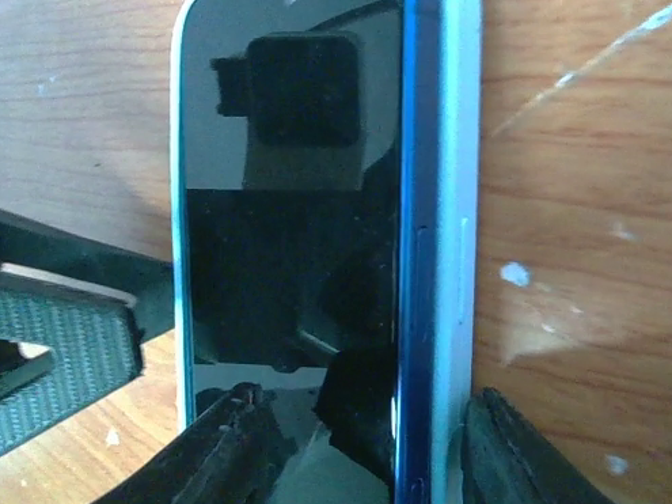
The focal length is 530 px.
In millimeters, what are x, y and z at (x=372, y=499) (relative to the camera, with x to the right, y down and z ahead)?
(6, 41, 91)

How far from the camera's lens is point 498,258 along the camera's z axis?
91mm

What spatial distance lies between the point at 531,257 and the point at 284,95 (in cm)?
5.1

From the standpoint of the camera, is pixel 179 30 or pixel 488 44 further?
pixel 179 30

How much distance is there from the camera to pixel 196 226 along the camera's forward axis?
11.9 cm

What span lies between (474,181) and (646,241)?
0.091 feet

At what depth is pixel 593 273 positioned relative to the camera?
8.1 cm

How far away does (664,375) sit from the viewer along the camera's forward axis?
77 millimetres

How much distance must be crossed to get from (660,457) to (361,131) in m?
0.067

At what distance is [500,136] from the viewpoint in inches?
3.47

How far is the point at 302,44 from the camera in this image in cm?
9.0

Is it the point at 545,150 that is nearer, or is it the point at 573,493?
the point at 573,493

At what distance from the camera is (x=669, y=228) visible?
7.4cm

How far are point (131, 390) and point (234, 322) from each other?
0.086m

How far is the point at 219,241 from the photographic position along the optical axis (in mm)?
113

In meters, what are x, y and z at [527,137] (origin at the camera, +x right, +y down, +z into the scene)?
(0.032, -0.019, 0.085)

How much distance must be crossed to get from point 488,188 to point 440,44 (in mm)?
26

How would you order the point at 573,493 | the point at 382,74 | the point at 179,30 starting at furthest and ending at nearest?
the point at 179,30 > the point at 382,74 > the point at 573,493

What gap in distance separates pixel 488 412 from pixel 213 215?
6.7 cm

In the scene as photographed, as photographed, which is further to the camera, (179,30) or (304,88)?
(179,30)

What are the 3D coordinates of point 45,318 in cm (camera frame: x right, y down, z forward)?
(-5.4, 1.2, 10.1)

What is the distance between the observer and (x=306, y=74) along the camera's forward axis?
0.090 meters

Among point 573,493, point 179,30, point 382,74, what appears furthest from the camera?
point 179,30
